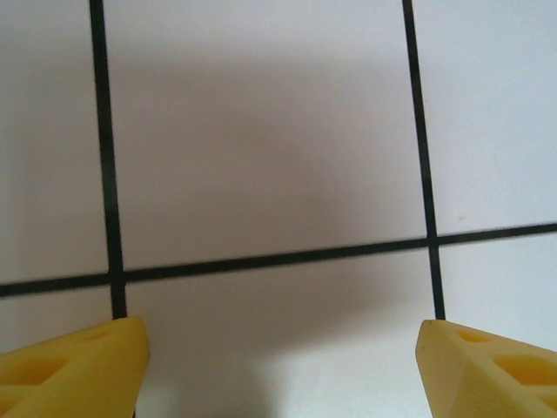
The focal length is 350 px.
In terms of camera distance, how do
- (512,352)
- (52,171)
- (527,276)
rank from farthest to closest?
(527,276) > (52,171) > (512,352)

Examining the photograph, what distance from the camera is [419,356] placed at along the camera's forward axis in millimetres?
92

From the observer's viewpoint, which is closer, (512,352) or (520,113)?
(512,352)

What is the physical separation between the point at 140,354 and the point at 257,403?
0.04m

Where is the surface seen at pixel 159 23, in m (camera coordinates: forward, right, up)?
(0.099, -0.034, 0.054)

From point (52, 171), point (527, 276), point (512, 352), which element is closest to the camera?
point (512, 352)

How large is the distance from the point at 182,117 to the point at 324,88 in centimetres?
4.5

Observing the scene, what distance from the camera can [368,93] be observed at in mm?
111

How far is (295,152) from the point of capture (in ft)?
0.35

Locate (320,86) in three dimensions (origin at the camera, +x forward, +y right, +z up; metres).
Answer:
(0.108, 0.014, 0.039)

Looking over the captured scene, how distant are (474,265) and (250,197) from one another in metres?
0.08

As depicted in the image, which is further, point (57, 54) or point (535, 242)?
point (535, 242)

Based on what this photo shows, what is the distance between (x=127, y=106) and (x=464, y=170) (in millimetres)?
110

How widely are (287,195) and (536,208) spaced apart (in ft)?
0.30

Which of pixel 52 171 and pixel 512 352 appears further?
pixel 52 171

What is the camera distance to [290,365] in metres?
0.10

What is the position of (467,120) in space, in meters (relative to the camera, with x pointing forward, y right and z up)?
(0.118, 0.066, 0.031)

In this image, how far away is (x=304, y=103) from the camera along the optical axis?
107 mm

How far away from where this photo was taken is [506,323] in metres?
0.12

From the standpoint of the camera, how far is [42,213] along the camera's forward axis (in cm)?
9.1

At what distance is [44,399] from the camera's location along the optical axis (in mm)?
57

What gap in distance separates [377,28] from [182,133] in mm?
73

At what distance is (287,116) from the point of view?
106 millimetres
